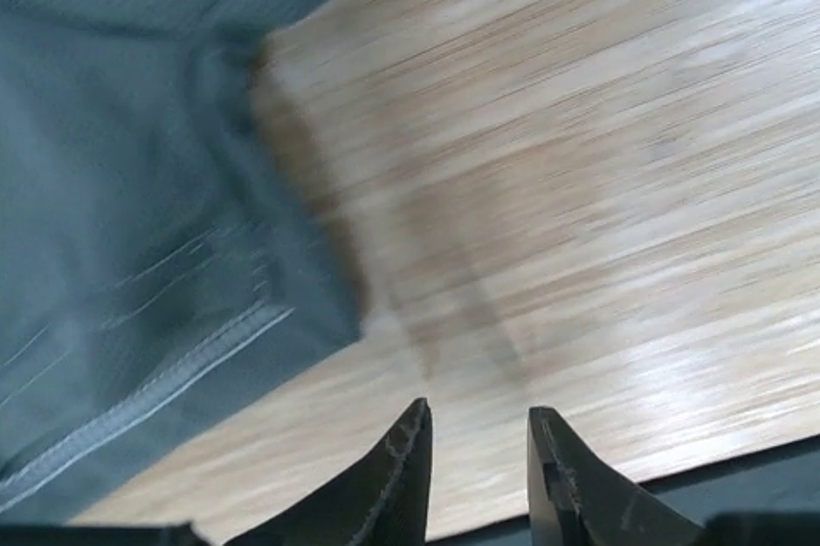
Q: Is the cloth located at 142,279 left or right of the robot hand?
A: left
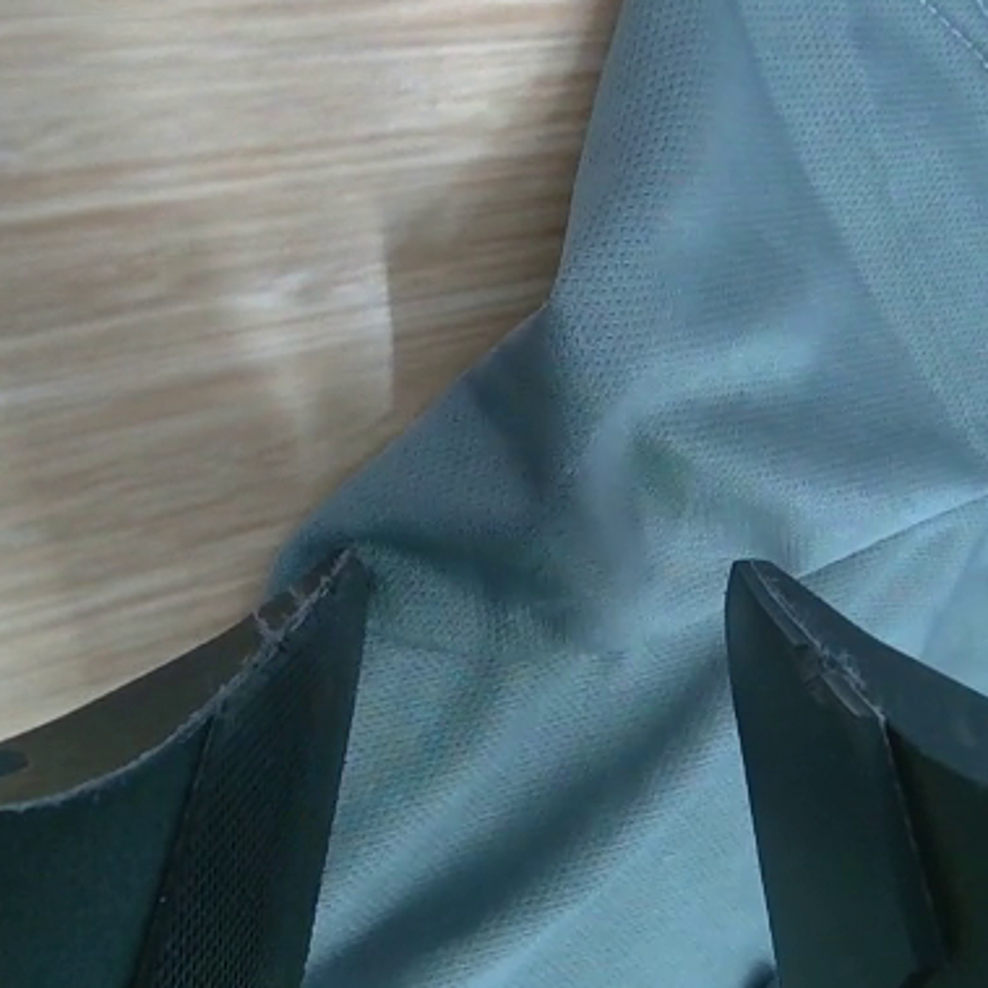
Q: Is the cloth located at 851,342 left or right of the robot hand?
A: right
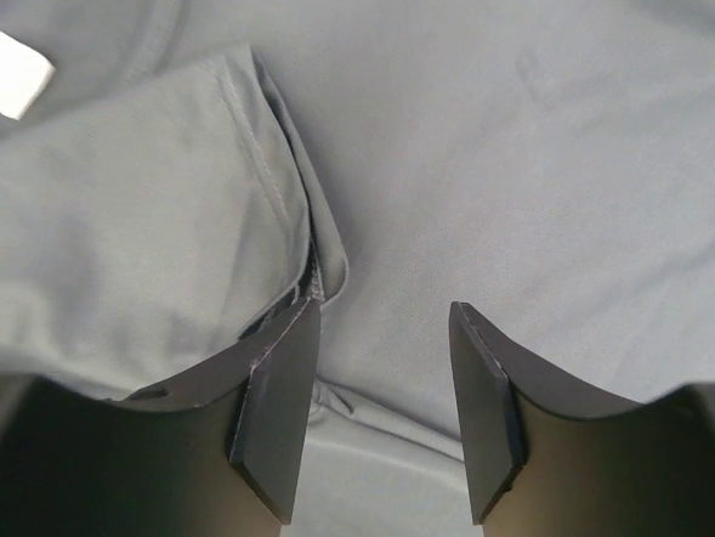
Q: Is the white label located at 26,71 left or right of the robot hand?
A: left
